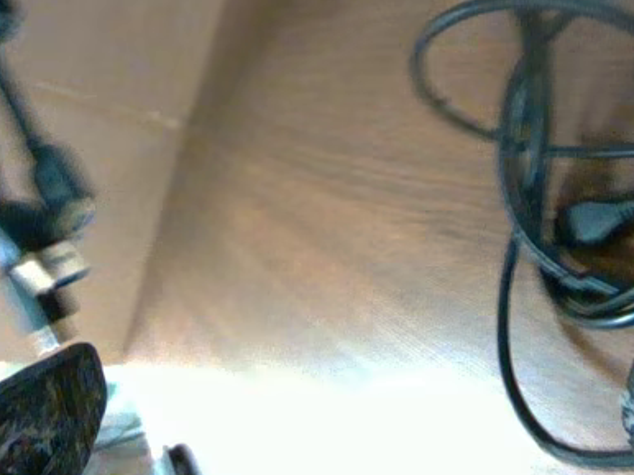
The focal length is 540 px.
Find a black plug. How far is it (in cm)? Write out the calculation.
Position in the image: (593, 221)
Edges: (555, 226), (632, 221)
Apparent size = sqrt((632 - 555)^2 + (226 - 221)^2) = 77 px
Physical size: about 3.5 cm
Distance from the camera = focal length * physical size / apparent size = 540 * 3.5 / 77 = 24.5 cm
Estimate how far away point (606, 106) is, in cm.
25.2
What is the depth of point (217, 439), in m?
0.513
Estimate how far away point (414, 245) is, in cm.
34.1
